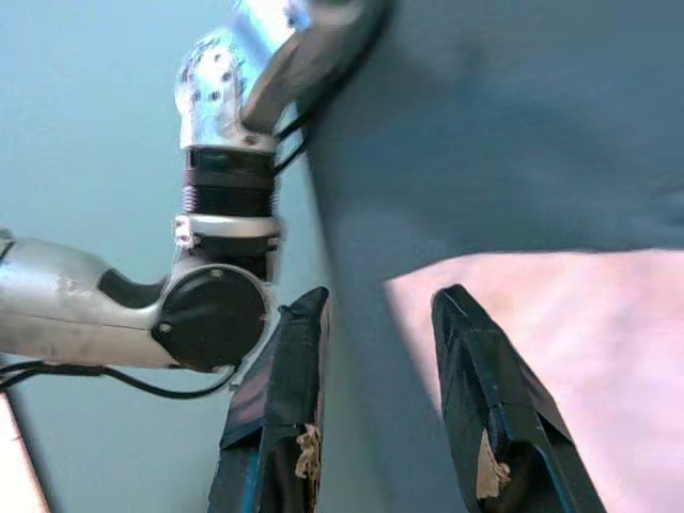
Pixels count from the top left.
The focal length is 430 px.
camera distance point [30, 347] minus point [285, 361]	16.8 centimeters.
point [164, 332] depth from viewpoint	24.8 centimeters.
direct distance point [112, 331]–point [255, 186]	11.5 centimeters.
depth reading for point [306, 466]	6.5 centimeters.
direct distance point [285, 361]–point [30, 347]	23.7 centimeters.
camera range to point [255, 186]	25.8 centimeters.
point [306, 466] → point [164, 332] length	20.7 centimeters.
